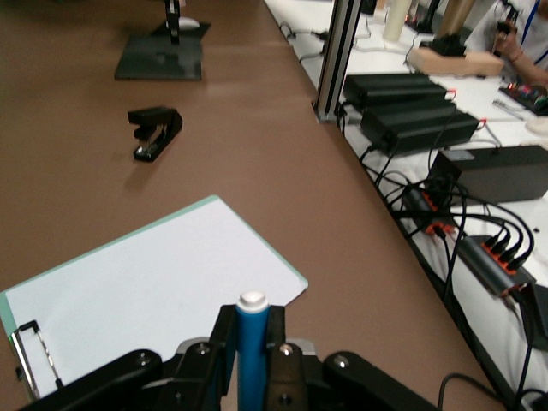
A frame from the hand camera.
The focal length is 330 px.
In the actual world, pixel (203, 362) is how far from the blue marker seen at (249, 347)? Answer: 3.5 centimetres
How far is pixel (13, 109) located from pixel (432, 64)? Answer: 115.6 centimetres
Checking: how far is the blue marker seen at (249, 347) from my camera right now? Answer: 14.2 centimetres
Depth check: is pixel (203, 362) in front of pixel (432, 64) from the camera's point of view? Answer: yes
